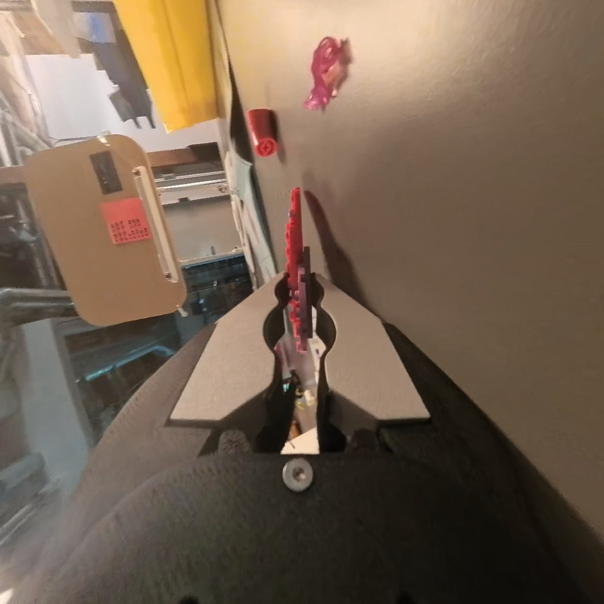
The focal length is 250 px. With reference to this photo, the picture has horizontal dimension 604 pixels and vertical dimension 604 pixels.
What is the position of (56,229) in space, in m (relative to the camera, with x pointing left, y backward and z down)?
(0.479, -0.495, -0.142)

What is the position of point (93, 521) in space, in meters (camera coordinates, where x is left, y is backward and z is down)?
(0.038, -0.047, 0.040)

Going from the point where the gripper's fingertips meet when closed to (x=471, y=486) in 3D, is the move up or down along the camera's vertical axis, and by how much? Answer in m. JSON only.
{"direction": "down", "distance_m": 0.053}

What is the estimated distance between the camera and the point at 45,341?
7.760 ft

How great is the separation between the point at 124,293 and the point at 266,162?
1.527 feet

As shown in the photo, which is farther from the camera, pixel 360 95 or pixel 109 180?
pixel 109 180

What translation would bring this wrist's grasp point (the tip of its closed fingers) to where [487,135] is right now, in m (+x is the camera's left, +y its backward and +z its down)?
(-0.036, 0.103, -0.017)

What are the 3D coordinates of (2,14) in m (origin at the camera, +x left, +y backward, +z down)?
(4.296, -3.637, -4.124)

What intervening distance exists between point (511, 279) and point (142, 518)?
8.2 cm

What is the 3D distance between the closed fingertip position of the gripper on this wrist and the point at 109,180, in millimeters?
530

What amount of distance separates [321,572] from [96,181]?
2.115 feet

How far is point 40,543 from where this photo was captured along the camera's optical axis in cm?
230.8

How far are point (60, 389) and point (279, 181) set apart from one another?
328.4 centimetres

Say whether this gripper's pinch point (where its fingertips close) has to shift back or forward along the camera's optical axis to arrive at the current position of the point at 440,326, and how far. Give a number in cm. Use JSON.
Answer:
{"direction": "back", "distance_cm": 7.9}

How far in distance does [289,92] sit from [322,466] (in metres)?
0.169

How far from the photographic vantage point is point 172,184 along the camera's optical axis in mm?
3898

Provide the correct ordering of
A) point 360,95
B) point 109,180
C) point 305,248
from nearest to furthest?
point 360,95
point 305,248
point 109,180

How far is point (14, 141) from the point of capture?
2.582m

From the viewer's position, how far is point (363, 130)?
85 mm

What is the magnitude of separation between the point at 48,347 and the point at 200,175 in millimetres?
3020

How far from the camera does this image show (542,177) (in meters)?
0.043

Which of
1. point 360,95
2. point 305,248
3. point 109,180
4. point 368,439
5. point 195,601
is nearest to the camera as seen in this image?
point 195,601

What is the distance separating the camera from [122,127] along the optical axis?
4.180m

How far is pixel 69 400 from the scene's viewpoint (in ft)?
7.911

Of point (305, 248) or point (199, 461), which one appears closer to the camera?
point (199, 461)

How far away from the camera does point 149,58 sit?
348 mm

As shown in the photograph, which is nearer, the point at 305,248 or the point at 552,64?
the point at 552,64
